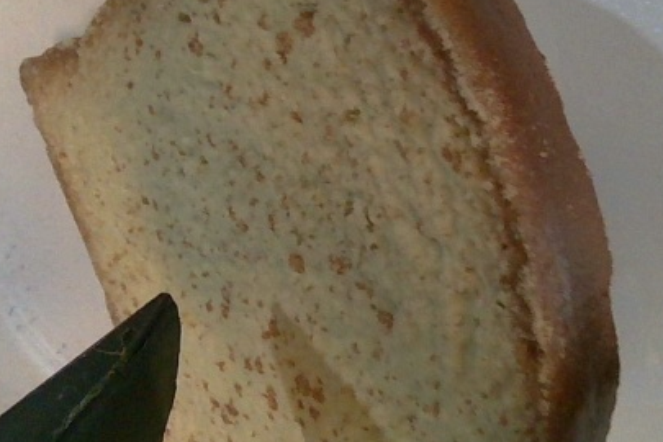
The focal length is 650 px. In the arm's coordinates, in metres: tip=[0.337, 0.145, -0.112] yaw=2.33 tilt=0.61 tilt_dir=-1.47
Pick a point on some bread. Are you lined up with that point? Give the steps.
Bread: at (303, 126)
Spot straight below the gripper: (443, 322)
Error right in the picture ~ -0.021 m
Error up in the picture ~ 0.028 m
Picture right, in the arm's axes = (cos(yaw), sin(yaw)) = (cos(2.33), sin(2.33)) = (-0.688, 0.725)
Picture up, in the arm's axes = (-sin(yaw), cos(yaw)) = (-0.725, -0.688)
Move = error right * picture right + error up * picture up = -0.021 * (-0.688, 0.725) + 0.028 * (-0.725, -0.688) = (-0.006, -0.034) m
New position = tip + move = (0.337, 0.145) + (-0.006, -0.034) = (0.331, 0.111) m
Length of the move = sqrt((-0.006)**2 + (-0.034)**2) = 0.035 m
Lined up (within 0.02 m)? 0.035 >= 0.02, so no
